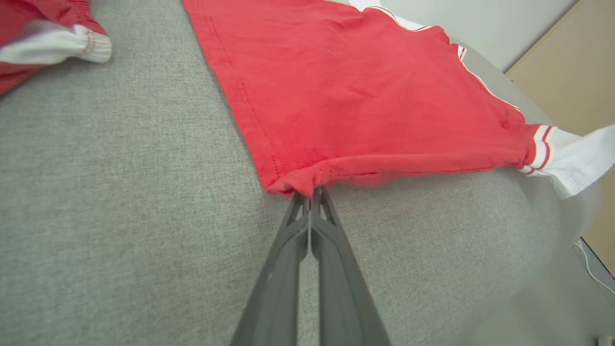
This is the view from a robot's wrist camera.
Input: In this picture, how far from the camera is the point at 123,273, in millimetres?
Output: Approx. 96 millimetres.
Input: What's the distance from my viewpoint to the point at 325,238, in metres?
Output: Approx. 0.075 metres.
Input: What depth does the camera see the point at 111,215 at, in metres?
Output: Approx. 0.102 metres.
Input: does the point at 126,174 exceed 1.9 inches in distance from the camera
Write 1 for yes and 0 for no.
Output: 1
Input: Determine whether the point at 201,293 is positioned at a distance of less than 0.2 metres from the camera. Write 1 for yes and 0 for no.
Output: 1
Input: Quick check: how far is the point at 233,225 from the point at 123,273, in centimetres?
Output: Approx. 5.0 centimetres.
